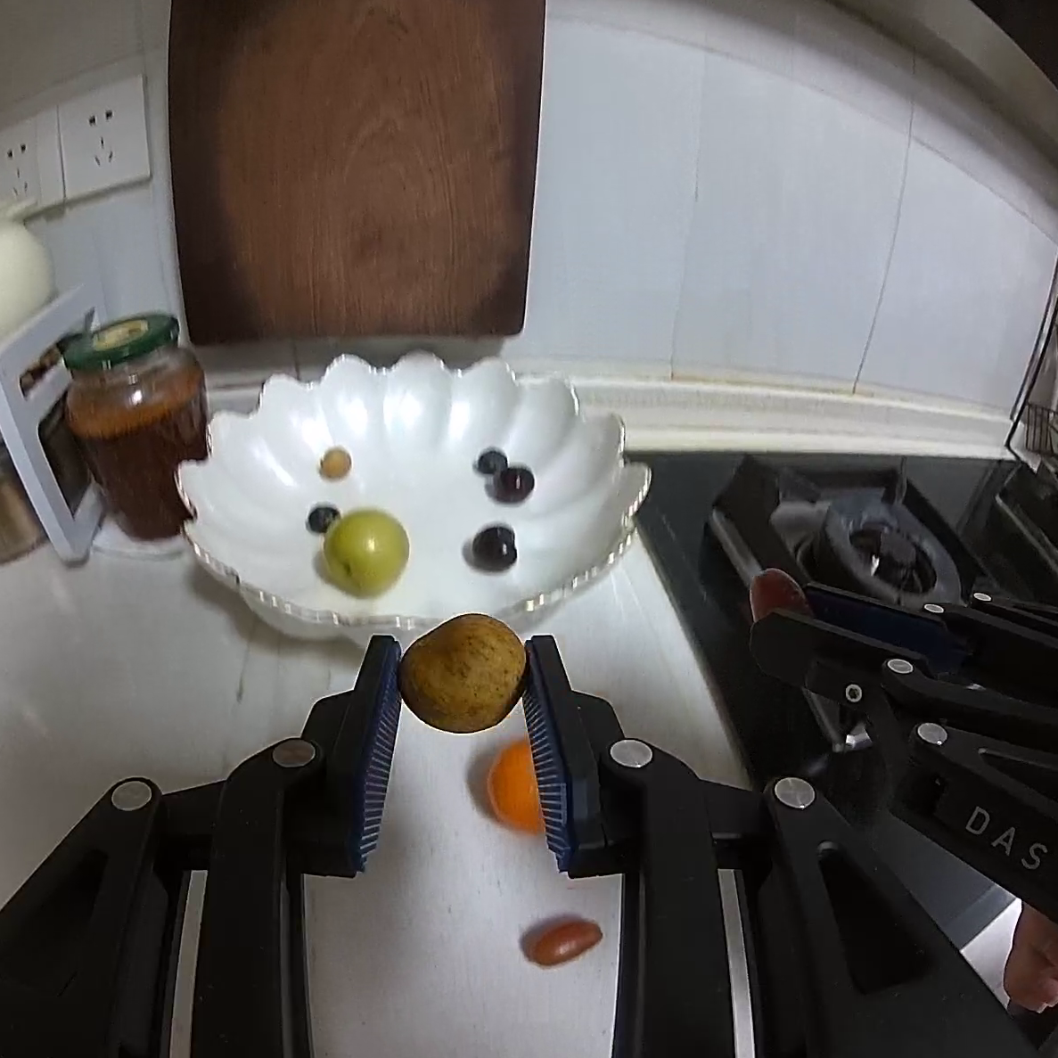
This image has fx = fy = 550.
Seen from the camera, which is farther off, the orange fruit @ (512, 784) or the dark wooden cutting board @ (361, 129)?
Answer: dark wooden cutting board
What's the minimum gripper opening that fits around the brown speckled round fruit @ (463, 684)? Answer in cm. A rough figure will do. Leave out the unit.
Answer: 3
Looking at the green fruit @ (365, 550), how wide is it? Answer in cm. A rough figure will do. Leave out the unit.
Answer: 5
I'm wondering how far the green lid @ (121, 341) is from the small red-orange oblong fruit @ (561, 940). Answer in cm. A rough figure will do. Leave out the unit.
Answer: 39
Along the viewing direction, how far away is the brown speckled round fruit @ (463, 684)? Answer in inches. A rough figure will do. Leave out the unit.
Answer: 4
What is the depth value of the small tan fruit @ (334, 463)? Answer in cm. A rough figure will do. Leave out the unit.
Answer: 40
